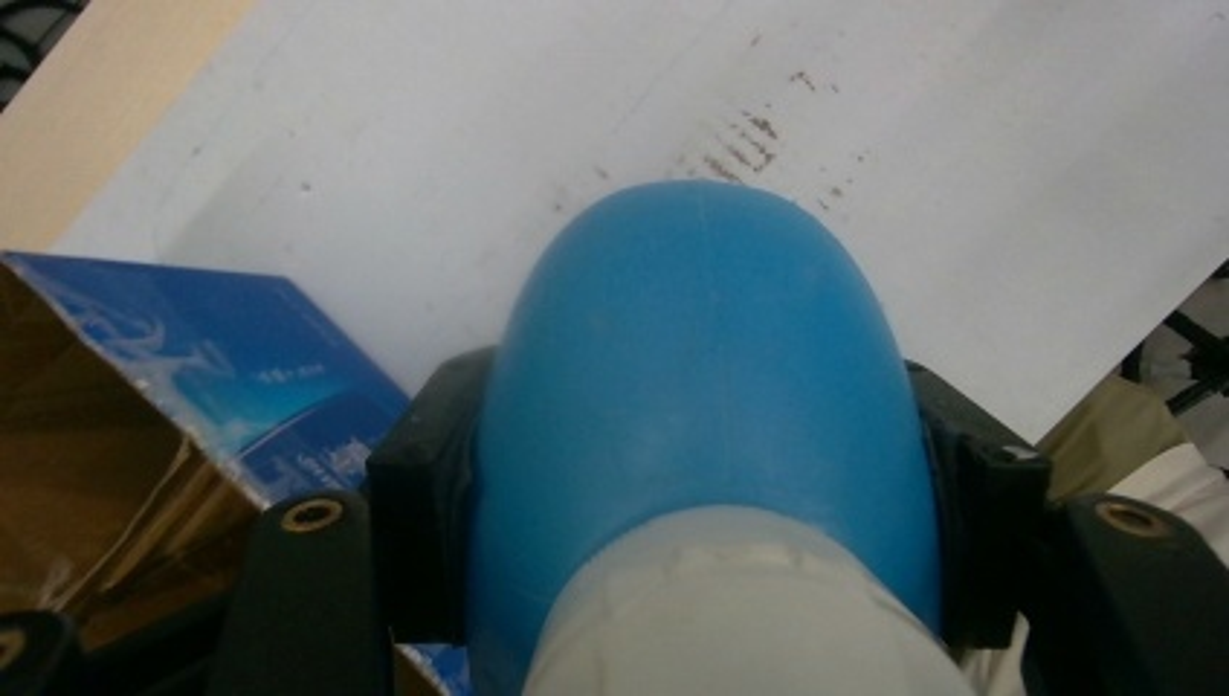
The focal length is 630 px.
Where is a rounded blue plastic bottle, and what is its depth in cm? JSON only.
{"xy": [697, 387], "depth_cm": 7.4}
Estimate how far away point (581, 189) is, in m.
0.361
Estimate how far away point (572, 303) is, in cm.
8.5
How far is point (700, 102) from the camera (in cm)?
35.4
